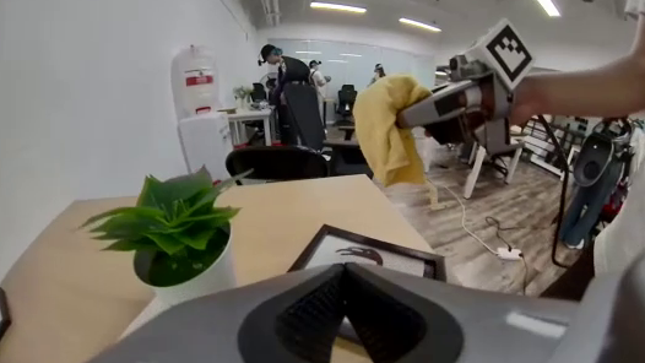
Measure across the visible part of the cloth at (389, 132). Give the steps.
Physical size ≈ 14.7 cm
Edges: (387, 187), (393, 75)
Size in pixels = √((393 − 387)² + (187 − 75)²) = 112 px
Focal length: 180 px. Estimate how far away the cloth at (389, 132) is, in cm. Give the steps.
Distance from the camera = focal length × physical size ÷ size in pixels = 180 × 14.7 ÷ 112 = 23.6 cm
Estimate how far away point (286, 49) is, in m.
4.041
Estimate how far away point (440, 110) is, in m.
0.190
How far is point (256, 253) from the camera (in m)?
0.257
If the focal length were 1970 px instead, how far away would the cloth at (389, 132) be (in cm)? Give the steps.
Distance from the camera = focal length × physical size ÷ size in pixels = 1970 × 14.7 ÷ 112 = 258.6 cm
